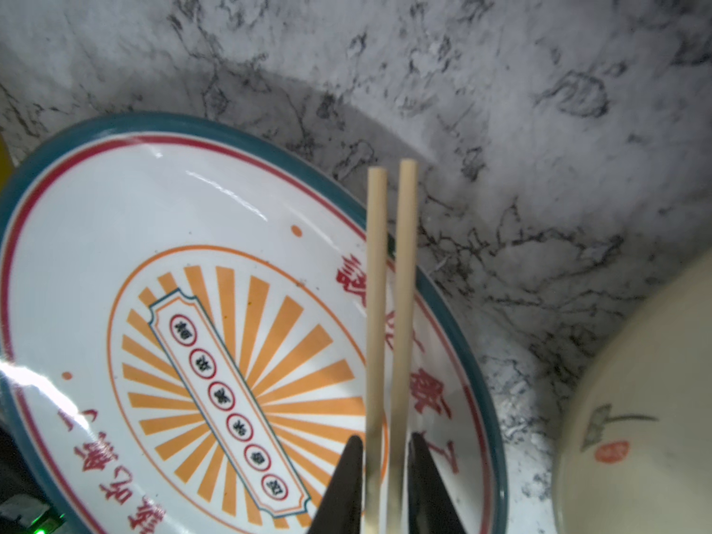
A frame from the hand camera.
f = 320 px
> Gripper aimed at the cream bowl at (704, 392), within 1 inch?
Nope
